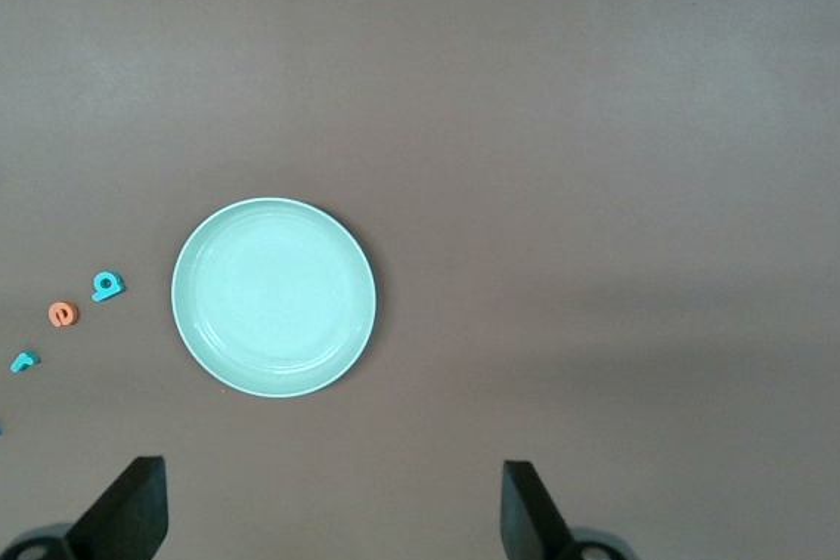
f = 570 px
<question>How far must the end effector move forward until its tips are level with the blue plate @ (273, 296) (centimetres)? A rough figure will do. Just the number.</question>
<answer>41</answer>
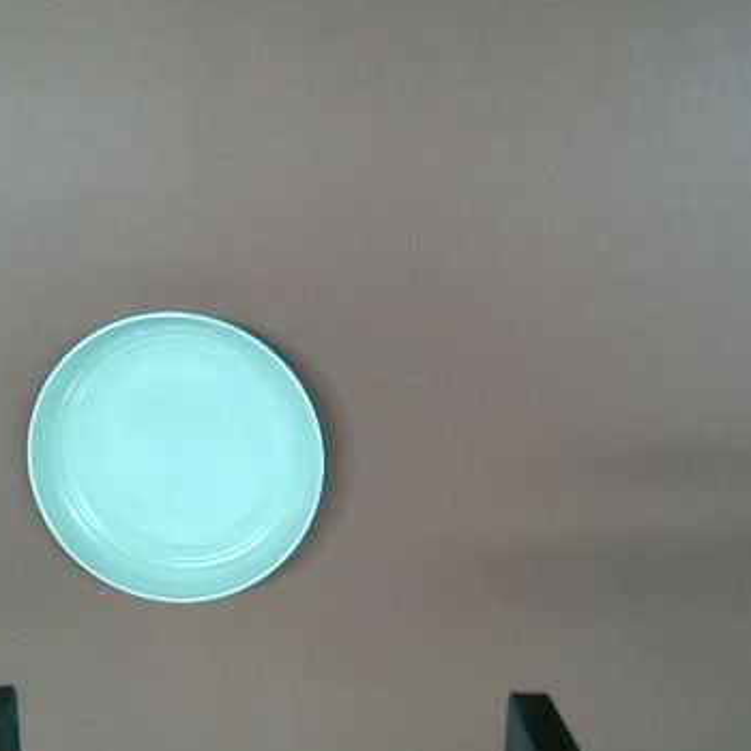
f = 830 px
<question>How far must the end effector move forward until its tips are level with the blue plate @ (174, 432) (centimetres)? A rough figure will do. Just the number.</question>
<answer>41</answer>
